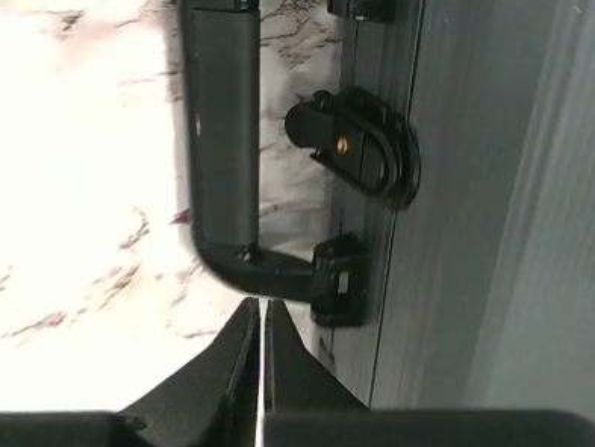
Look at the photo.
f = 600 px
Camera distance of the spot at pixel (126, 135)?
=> 21.7 cm
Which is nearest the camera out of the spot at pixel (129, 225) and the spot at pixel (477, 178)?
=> The spot at pixel (477, 178)
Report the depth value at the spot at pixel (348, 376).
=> 26.8 cm
